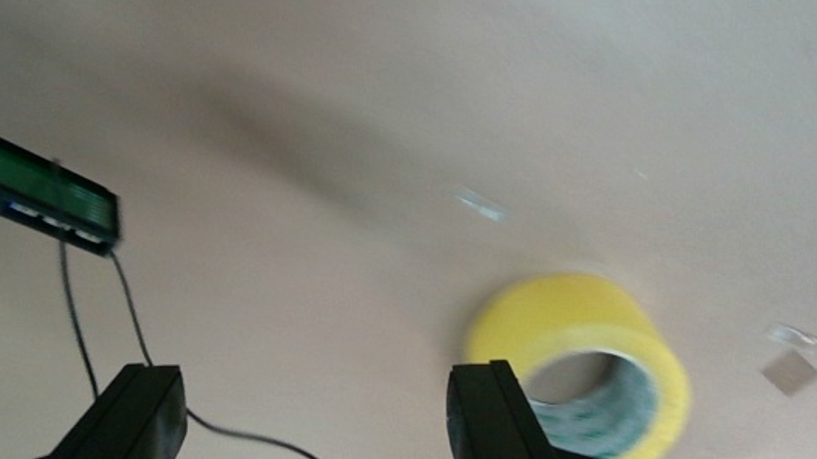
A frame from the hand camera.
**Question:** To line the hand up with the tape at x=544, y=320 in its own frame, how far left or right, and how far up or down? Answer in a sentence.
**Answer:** Shift 10.8 centimetres to the right and 2.9 centimetres down.

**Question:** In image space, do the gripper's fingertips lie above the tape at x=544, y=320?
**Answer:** No.

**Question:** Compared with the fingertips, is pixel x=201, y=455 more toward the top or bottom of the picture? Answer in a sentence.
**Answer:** Pixel x=201, y=455 is closer to the bottom edge than the fingertips.

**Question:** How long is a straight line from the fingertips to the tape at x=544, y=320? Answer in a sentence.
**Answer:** It measures 18.1 centimetres.

